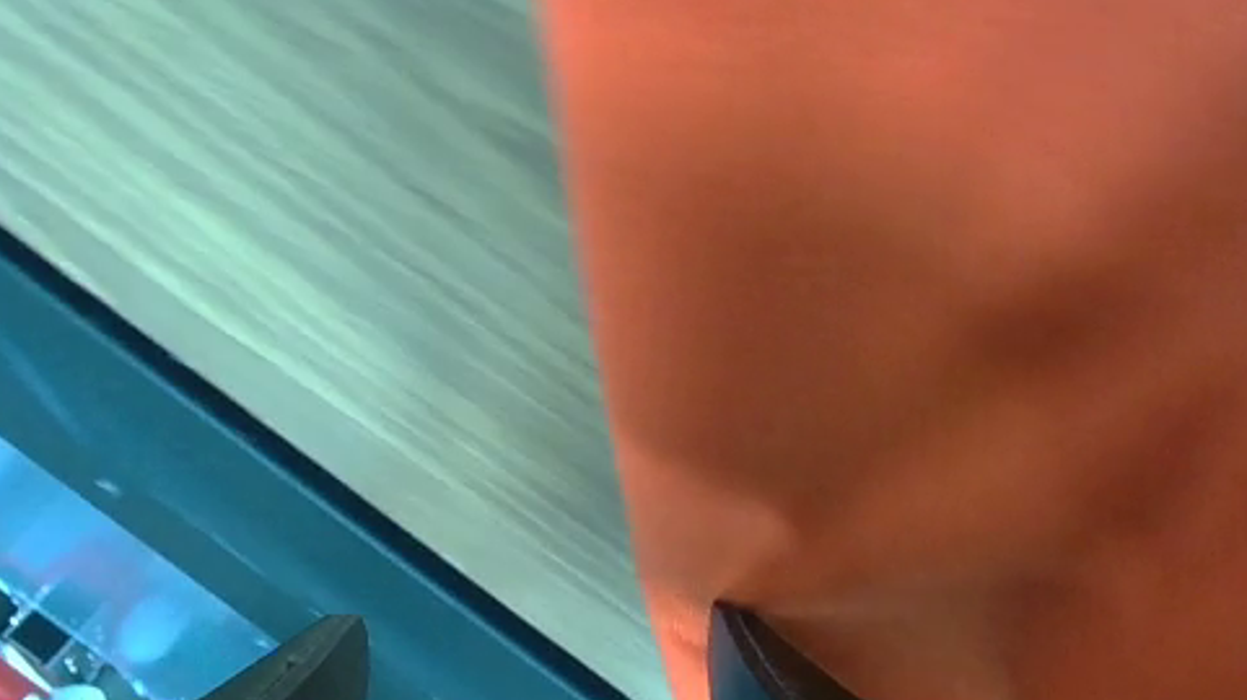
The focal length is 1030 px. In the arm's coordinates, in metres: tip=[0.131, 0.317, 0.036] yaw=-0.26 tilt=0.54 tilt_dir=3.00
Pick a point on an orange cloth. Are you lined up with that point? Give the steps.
Orange cloth: at (986, 177)
Spot straight below the gripper: (594, 547)
Gap right in the picture ≈ 0.036 m
Gap up in the picture ≈ 0.083 m
Picture right, in the arm's axes = (cos(yaw), sin(yaw)) = (cos(-0.26), sin(-0.26)) = (0.966, -0.257)
Picture up, in the arm's axes = (-sin(yaw), cos(yaw)) = (0.257, 0.966)
Move = gap right × picture right + gap up × picture up = 0.036 × (0.966, -0.257) + 0.083 × (0.257, 0.966) = (0.056, 0.071) m
Target = tip + move = (0.131, 0.317) + (0.056, 0.071) = (0.187, 0.388) m
Length of the move = √(0.056² + 0.071²) = 0.090 m
Lined up (within 0.02 m)? 0.090 ≥ 0.02, so no
